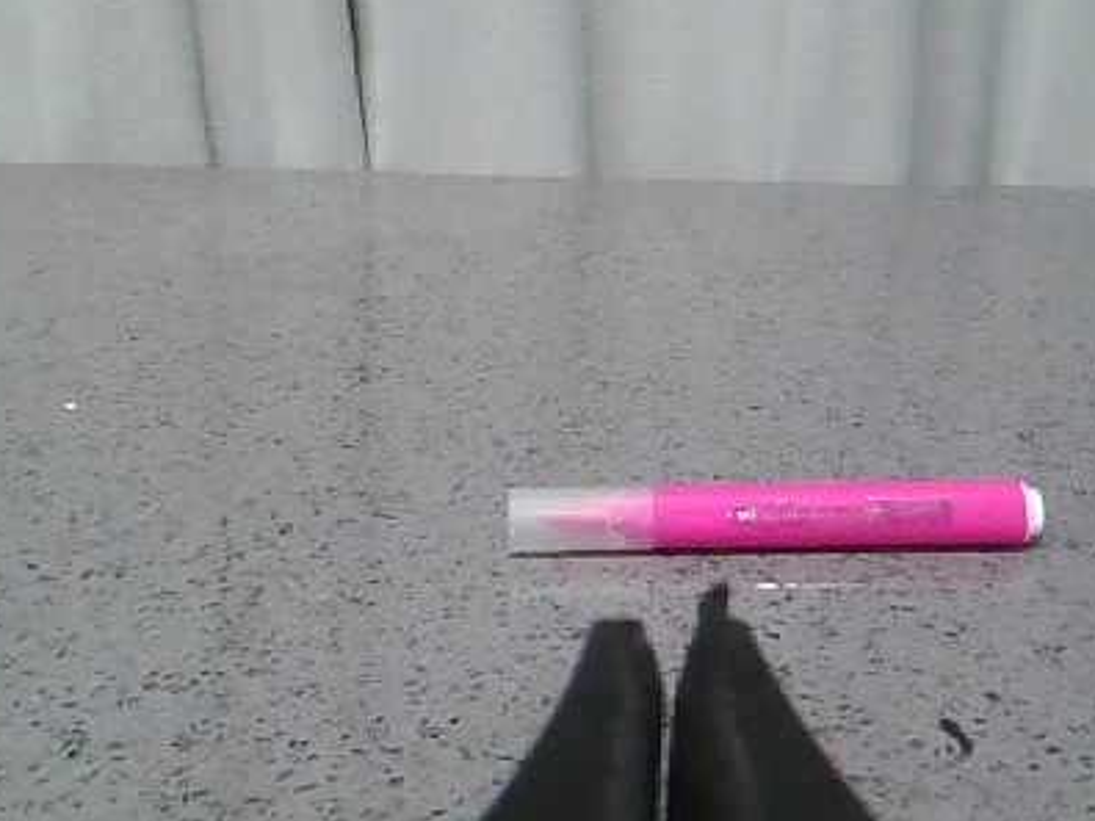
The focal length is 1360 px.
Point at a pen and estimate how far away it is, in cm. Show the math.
Location: (955, 510)
Opposite edges: (509, 520), (1043, 511)
Size in pixels = sqrt((1043 - 509)^2 + (520 - 511)^2) = 534 px
True size: about 13.0 cm
Depth = focal length * true size / size in pixels = 1360 * 13.0 / 534 = 33.1 cm
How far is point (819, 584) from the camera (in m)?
0.32
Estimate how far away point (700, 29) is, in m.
0.66
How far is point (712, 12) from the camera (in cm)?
65.6
